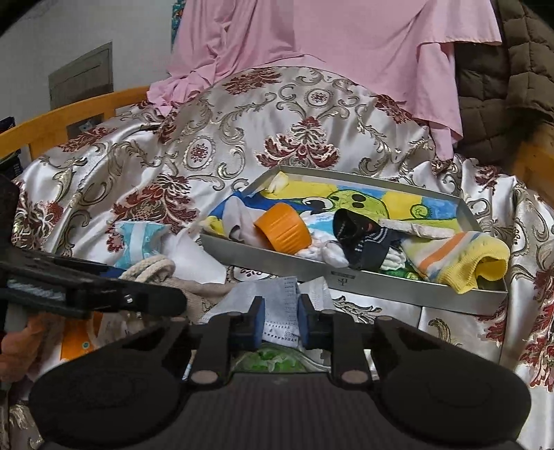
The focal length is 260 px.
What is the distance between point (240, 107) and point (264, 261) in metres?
0.412

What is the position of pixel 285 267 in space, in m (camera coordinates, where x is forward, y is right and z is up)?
(0.260, 0.005, -0.027)

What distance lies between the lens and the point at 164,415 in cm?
3.8

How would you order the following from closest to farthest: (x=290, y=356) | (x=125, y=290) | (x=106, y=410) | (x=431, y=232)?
(x=106, y=410), (x=125, y=290), (x=290, y=356), (x=431, y=232)

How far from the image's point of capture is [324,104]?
51.0 cm

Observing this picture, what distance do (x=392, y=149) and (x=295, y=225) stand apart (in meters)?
0.339

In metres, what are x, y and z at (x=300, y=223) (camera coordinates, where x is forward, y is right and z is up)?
(0.260, 0.020, 0.017)

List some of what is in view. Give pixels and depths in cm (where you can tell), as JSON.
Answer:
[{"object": "dark sock", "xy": [364, 239], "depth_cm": 23.5}, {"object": "orange cap", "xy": [282, 233], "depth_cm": 25.8}, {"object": "folded white face mask", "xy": [281, 308]}, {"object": "patterned satin cover", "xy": [242, 138], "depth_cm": 49.2}, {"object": "yellow striped sock", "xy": [464, 258], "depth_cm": 20.3}, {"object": "pink cloth", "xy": [346, 45], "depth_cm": 69.5}]

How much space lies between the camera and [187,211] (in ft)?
1.227

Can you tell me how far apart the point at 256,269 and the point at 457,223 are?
336 millimetres

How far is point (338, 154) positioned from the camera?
474mm

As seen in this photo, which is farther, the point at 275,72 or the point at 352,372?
the point at 275,72

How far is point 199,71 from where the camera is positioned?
791mm

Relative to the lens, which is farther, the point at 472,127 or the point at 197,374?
the point at 472,127

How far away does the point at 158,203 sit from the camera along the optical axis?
35.5cm

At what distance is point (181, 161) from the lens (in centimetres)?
47.3

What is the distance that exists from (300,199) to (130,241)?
274 mm

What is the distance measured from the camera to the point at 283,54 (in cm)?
76.6
